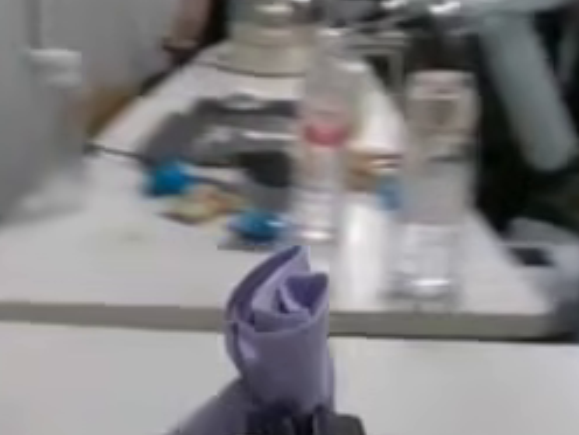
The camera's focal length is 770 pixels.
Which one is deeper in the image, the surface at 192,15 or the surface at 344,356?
the surface at 192,15
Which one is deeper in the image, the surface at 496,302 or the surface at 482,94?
the surface at 482,94
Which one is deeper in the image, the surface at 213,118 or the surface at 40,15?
the surface at 40,15
